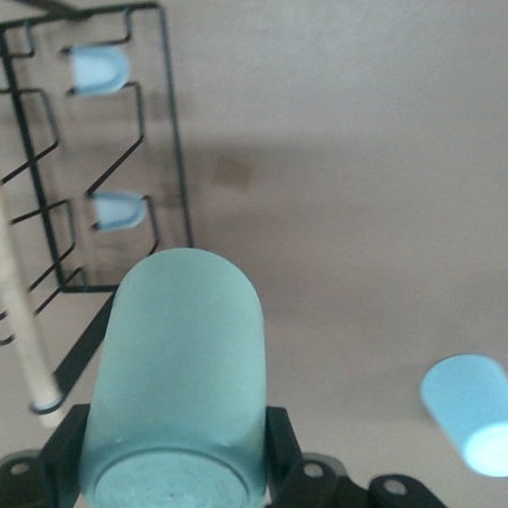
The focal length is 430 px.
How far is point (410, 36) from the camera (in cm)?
30.4
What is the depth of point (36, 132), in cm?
36.0
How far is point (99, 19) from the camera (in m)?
0.32
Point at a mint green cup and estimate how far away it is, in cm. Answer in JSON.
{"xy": [174, 452], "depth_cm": 11.7}
